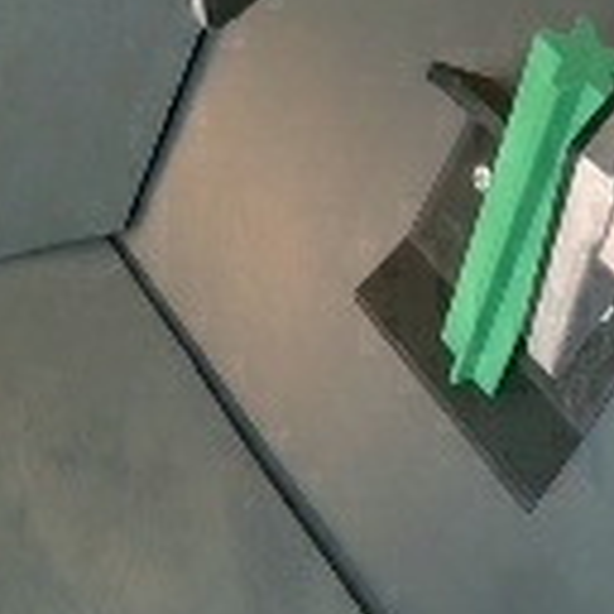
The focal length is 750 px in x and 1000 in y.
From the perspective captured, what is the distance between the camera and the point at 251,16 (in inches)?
17.96

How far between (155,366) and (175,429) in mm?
37

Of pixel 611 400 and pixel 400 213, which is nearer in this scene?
pixel 611 400

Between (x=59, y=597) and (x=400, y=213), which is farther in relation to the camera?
(x=59, y=597)

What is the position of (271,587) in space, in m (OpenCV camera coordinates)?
(-0.021, 0.124, 0.446)

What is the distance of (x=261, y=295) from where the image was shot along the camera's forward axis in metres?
0.47

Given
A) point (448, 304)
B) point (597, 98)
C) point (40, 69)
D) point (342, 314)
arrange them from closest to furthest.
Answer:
point (597, 98), point (448, 304), point (342, 314), point (40, 69)

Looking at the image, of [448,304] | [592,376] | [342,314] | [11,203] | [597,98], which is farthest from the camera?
[11,203]

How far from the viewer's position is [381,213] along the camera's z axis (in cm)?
41.9

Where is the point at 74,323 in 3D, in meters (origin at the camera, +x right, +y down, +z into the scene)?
(-0.157, 0.008, 0.515)

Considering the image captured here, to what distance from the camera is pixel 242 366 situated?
1.592 feet

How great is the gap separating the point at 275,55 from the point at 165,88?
0.08 m

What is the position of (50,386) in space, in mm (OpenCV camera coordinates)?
(-167, 39, 499)

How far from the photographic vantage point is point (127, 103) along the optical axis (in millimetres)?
487

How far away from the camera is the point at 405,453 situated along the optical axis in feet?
1.39

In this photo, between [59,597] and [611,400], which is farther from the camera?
[59,597]

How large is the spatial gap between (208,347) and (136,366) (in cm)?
4.8

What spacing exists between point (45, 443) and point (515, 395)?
29.6 centimetres

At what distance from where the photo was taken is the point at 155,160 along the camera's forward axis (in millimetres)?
511

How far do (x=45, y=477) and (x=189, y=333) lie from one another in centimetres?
11.3

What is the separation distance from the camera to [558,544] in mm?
379

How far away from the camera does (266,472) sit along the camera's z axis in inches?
18.96

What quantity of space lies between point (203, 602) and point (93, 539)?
0.07 meters
